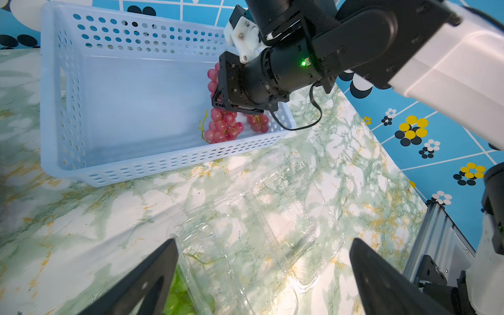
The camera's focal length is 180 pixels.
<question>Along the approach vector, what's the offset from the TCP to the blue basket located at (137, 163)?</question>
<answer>128 mm</answer>
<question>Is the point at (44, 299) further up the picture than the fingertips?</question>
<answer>no</answer>
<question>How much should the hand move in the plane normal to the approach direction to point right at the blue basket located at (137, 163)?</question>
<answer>left by 156 mm; down by 29 mm</answer>
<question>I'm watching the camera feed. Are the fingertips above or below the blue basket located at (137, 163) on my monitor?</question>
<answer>below</answer>
